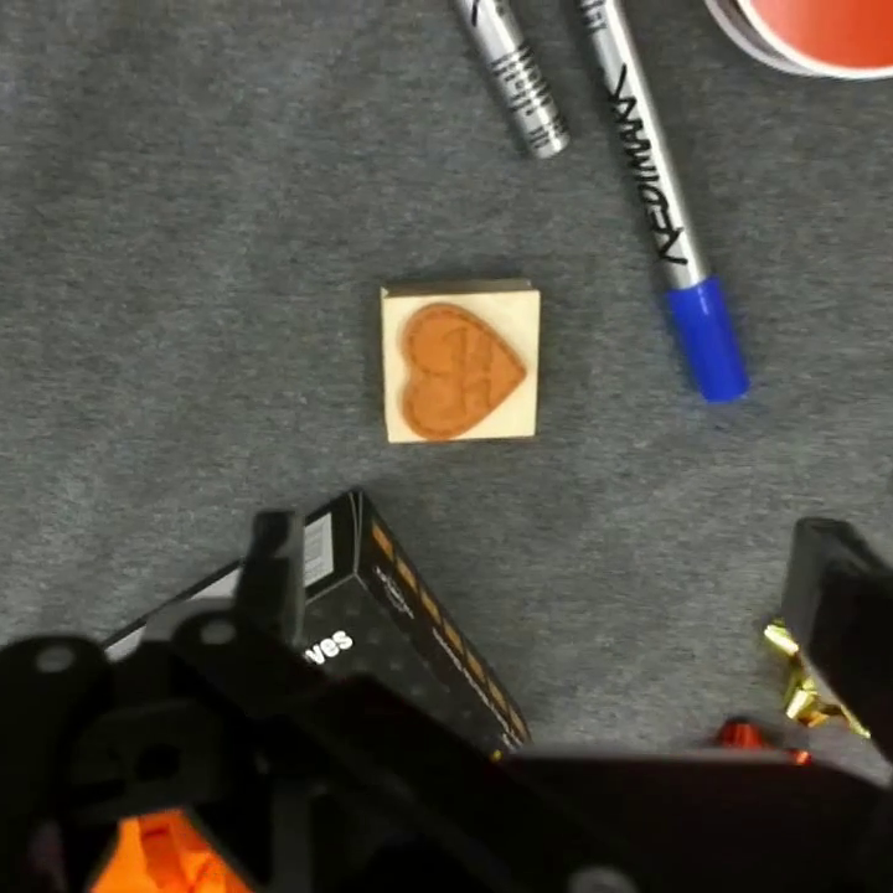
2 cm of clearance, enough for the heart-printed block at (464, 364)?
No
